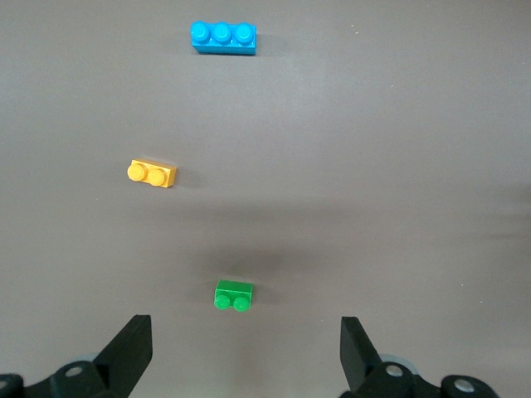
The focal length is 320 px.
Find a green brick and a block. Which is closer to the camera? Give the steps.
Green brick: pixel (235, 294), depth ≈ 55.1 cm
Block: pixel (220, 37), depth ≈ 46.1 cm
Compare the depths: 46.1 < 55.1
Closer to the camera: block
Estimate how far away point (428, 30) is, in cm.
50.3
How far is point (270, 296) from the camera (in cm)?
59.8
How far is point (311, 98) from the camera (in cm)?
52.4
